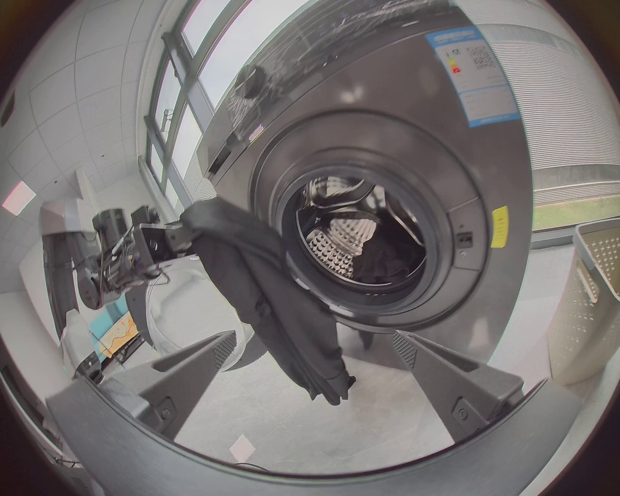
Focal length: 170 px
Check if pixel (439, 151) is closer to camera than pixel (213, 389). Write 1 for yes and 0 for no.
1

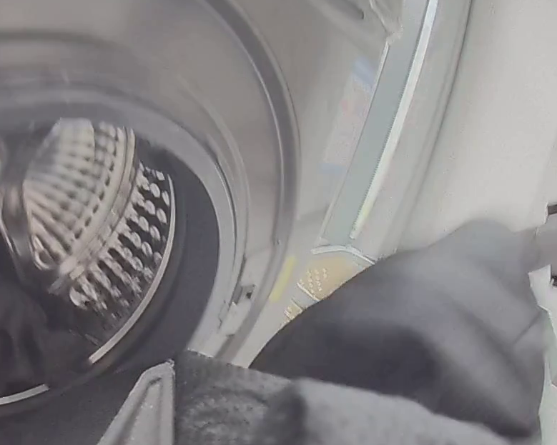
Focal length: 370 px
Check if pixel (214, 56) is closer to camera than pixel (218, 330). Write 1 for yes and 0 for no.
1

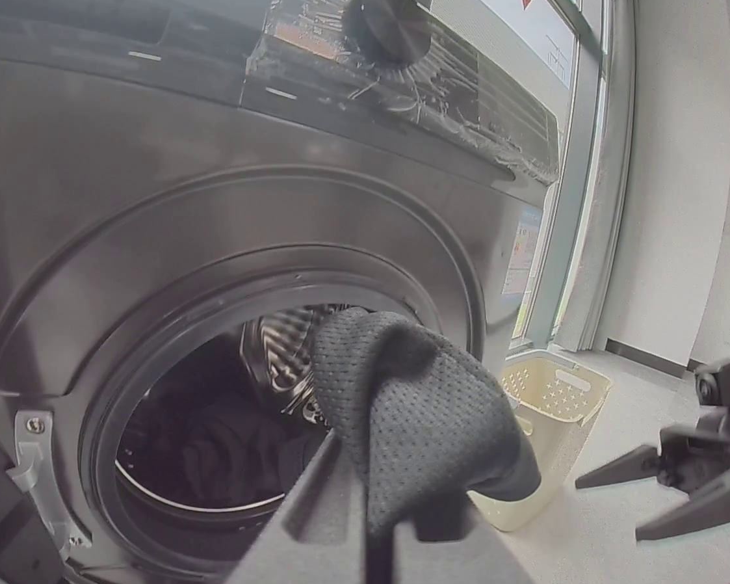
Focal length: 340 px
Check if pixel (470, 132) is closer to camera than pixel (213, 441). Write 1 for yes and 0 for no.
1

